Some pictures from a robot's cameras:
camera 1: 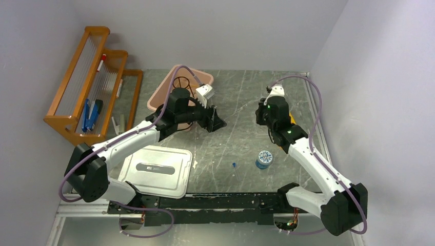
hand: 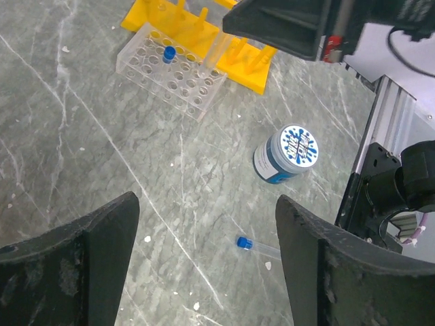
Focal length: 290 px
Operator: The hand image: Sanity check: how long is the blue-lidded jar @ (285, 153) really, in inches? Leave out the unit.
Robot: 3.6
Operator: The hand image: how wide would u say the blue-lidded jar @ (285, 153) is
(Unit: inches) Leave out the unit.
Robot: 2.4
